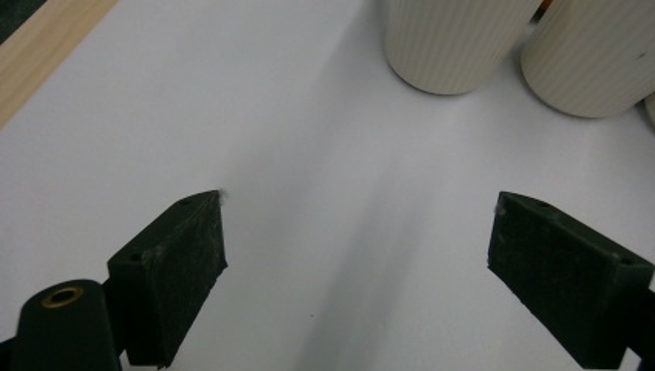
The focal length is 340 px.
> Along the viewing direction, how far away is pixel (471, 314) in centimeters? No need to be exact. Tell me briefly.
19 cm.
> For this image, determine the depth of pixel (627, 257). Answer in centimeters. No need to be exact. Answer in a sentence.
I'd say 6 cm.
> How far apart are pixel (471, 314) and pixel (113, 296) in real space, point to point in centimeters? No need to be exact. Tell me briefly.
~19 cm
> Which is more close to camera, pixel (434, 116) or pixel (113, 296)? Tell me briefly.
Pixel (113, 296), by the look of it.
